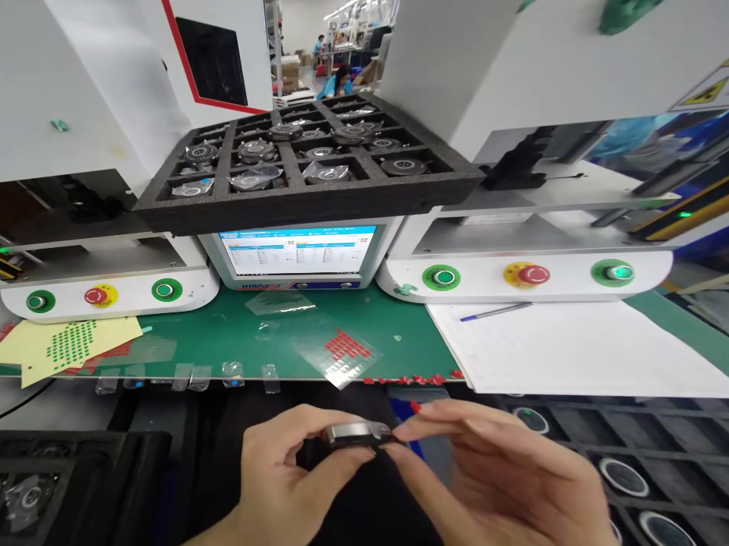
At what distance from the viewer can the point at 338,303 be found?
478 mm

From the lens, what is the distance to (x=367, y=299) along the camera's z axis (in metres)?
0.499

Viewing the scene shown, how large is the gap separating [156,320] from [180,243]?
8.76 inches

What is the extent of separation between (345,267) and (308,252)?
81mm

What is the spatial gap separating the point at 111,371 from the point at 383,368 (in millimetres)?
437

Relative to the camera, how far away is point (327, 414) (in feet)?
0.548

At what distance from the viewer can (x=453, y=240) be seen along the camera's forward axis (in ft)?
1.738

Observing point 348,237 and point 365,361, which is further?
point 365,361

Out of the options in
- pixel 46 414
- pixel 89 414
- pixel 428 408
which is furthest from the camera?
pixel 89 414

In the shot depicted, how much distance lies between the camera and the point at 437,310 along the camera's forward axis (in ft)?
1.677

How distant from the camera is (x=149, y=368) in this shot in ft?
0.981

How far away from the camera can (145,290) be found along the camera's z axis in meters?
0.337

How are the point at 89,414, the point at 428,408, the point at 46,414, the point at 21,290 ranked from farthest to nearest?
the point at 89,414 → the point at 46,414 → the point at 21,290 → the point at 428,408

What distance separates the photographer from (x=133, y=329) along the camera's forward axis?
33.3 cm

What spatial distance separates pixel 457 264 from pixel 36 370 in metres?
0.770

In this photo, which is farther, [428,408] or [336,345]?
[336,345]

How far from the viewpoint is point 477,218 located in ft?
1.782

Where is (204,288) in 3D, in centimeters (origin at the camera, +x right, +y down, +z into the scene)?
(-28.2, 3.8, 37.9)

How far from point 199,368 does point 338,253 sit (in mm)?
331

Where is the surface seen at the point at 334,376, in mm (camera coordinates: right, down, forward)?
(-43, 205, 373)

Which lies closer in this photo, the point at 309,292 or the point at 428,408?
the point at 428,408

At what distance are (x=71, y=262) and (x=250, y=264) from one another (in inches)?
15.41

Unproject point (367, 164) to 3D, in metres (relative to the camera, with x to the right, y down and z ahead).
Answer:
(0.001, -0.141, 0.258)
